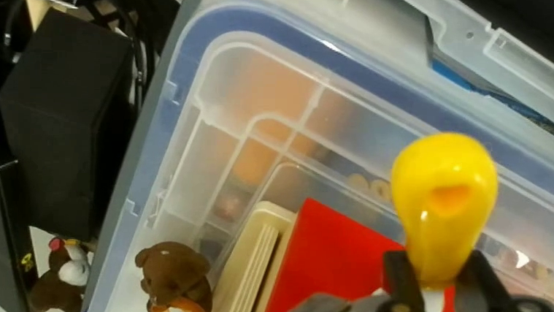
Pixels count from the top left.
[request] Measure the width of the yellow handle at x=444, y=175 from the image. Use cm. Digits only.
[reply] 2.7
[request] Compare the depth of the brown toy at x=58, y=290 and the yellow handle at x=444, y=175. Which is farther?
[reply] brown toy
